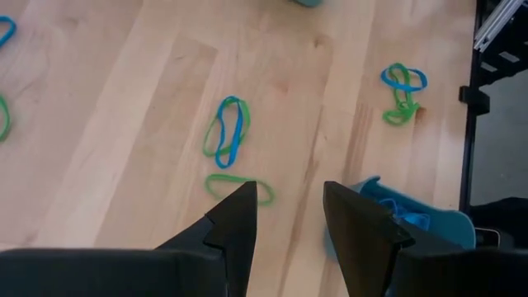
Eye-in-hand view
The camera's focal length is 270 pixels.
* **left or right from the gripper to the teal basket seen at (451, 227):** Right.
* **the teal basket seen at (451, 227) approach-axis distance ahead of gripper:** 165 mm.
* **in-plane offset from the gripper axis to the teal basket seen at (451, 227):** 206 mm right, 134 mm down.
